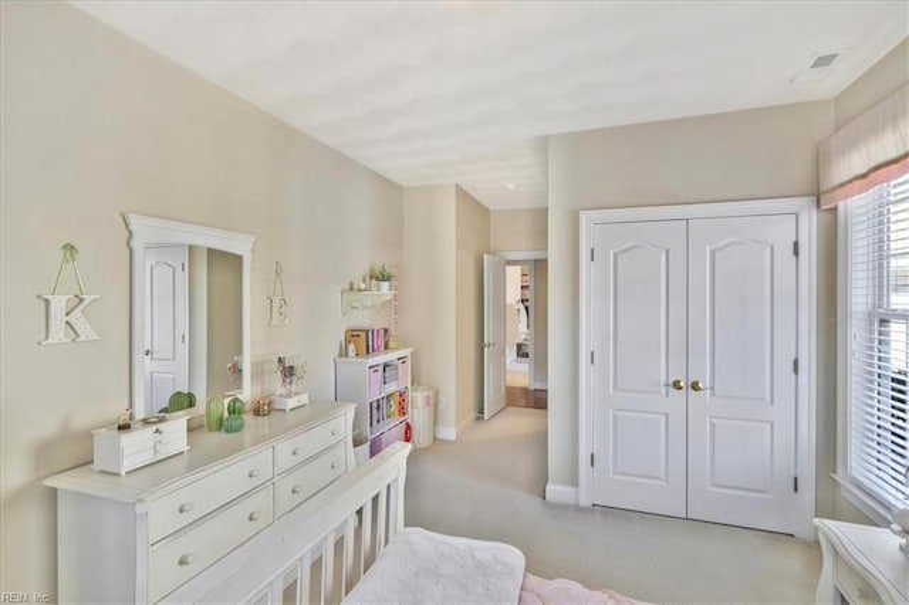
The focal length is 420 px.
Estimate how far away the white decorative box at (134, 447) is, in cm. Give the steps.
Endpoints: (93, 456), (187, 435)
Physical span ~ 38.9 cm
Apparent span = sqrt((187 - 93)**2 + (456 - 435)**2) = 96 px
Depth = focal length * physical span / apparent span = 420 * 38.9 / 96 = 170.2 cm
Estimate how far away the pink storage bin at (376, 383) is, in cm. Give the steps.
Endpoints: (375, 365), (375, 398)
Physical span ~ 27.8 cm
Apparent span = 398 - 365 = 33 px
Depth = focal length * physical span / apparent span = 420 * 27.8 / 33 = 353.8 cm
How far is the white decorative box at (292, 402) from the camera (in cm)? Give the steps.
Endpoints: (271, 404), (309, 400)
Physical span ~ 23.8 cm
Apparent span = sqrt((309 - 271)**2 + (404 - 400)**2) = 38 px
Depth = focal length * physical span / apparent span = 420 * 23.8 / 38 = 263.1 cm
